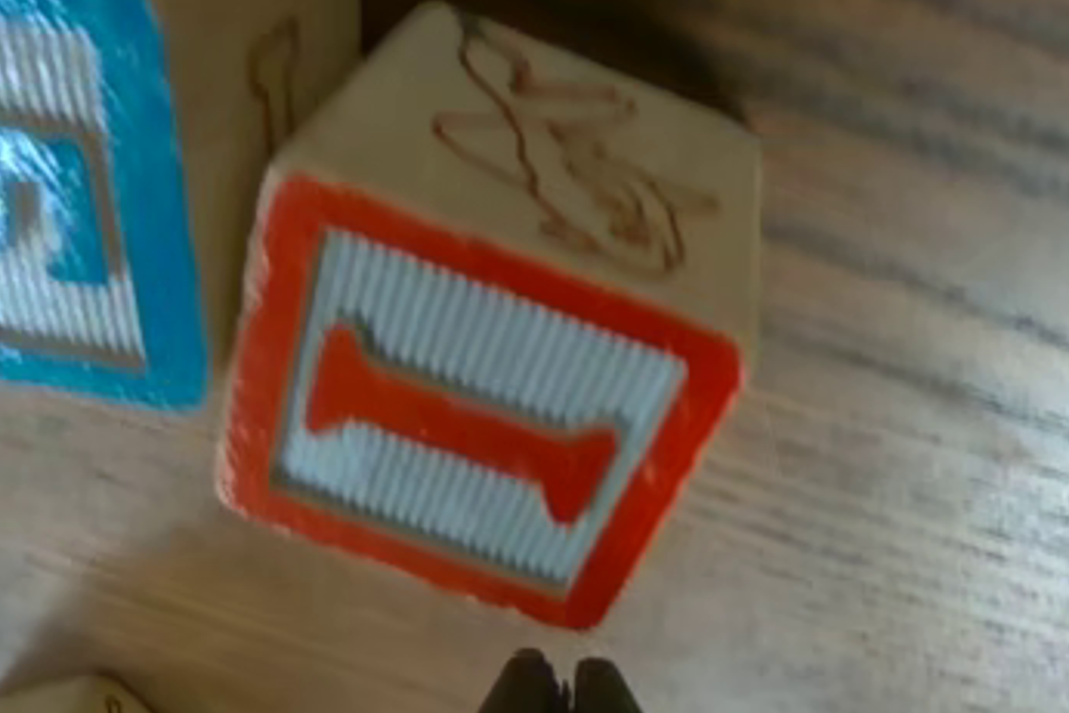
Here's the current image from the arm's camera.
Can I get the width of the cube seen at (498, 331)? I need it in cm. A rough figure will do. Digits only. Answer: 3
